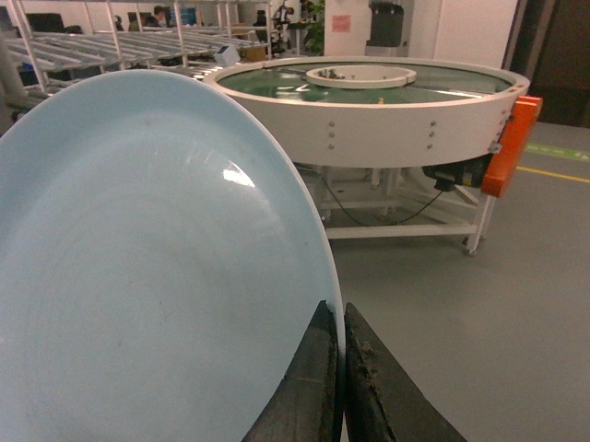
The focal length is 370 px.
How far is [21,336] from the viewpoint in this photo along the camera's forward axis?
0.490 feet

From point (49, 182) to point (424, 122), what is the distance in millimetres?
1387

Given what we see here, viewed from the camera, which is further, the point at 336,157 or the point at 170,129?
the point at 336,157

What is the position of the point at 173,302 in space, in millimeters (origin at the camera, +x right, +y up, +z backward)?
(-44, -25, -128)

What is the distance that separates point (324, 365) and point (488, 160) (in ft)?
5.80

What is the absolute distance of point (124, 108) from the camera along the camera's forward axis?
5.72 inches

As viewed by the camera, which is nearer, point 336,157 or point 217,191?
point 217,191

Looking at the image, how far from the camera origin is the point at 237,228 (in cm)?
12.1

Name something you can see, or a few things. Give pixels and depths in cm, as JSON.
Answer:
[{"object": "blue tray", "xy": [157, 266], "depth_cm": 13.1}, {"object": "orange block", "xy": [511, 146], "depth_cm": 156.1}]

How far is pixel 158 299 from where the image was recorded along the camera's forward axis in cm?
13.0

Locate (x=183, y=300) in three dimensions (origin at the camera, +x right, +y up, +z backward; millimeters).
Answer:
(-40, -24, -126)

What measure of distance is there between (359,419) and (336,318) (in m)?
0.02

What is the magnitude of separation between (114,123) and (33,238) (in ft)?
0.20

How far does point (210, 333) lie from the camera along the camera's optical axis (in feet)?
0.39

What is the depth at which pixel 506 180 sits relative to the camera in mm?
1584

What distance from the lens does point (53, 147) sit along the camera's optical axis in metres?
0.15

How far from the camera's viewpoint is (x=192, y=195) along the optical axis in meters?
0.13

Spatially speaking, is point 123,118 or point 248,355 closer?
point 248,355
